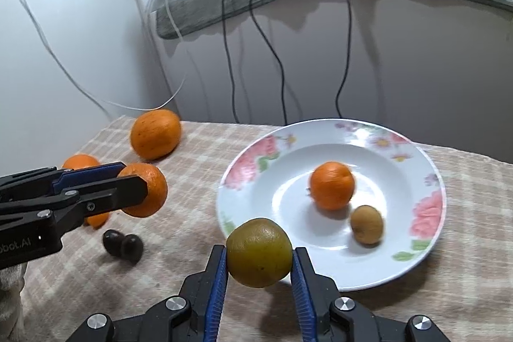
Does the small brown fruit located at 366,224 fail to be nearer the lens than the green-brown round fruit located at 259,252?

yes

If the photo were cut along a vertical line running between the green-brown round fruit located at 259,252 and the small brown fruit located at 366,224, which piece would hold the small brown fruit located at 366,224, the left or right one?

right

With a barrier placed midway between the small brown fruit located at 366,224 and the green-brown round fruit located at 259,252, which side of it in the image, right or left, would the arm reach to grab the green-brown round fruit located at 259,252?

left

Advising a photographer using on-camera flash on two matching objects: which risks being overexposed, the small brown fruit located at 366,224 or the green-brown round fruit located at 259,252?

the green-brown round fruit

